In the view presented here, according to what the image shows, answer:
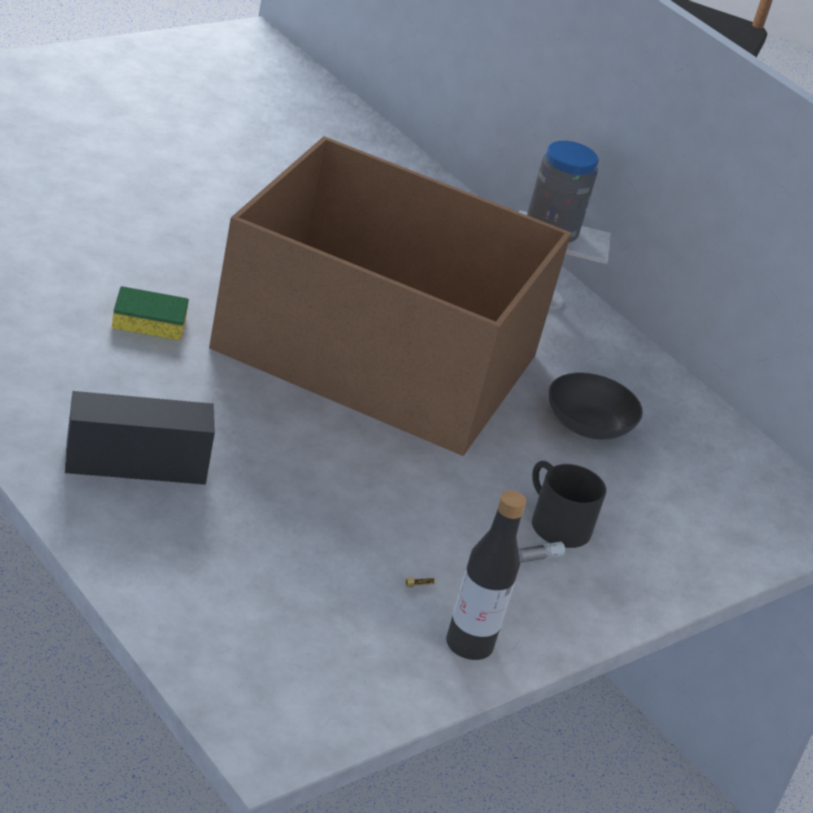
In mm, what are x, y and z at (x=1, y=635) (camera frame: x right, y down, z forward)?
(-650, 367, 2962)

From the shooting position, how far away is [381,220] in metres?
2.765

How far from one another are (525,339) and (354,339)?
0.890ft

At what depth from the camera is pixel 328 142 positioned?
8.969 feet

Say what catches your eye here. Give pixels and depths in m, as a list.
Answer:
- jar (564,186): 2.750 m
- mug (567,503): 2.393 m

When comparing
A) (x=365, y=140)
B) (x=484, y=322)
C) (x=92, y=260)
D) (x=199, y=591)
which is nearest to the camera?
(x=199, y=591)

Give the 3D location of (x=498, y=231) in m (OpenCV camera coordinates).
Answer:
(0.135, -0.256, 2.694)

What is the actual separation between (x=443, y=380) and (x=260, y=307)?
0.915 ft

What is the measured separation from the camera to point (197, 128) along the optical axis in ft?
10.283

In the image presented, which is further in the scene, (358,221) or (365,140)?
(365,140)

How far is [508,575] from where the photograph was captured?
7.064 ft

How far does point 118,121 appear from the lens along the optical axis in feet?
10.171

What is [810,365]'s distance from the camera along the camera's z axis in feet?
8.651

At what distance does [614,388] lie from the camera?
2.701m

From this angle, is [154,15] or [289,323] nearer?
[289,323]

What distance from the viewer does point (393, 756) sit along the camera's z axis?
2097 millimetres

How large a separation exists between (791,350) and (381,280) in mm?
627

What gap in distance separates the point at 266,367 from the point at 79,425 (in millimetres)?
374
